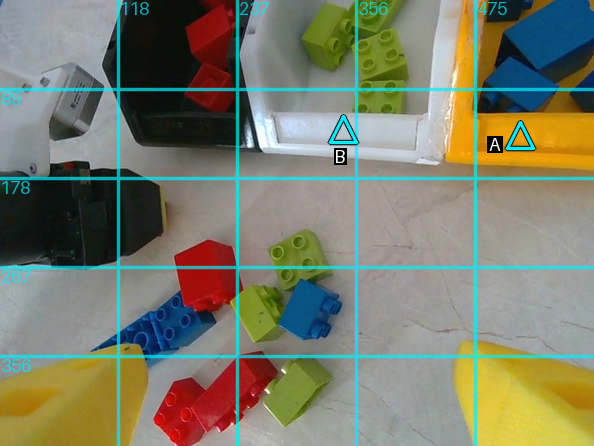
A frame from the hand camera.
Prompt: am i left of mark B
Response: yes

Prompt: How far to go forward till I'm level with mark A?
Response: 4.7 inches

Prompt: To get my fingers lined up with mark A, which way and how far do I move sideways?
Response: 4.5 inches to the right

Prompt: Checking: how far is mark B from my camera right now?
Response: 8.8 inches

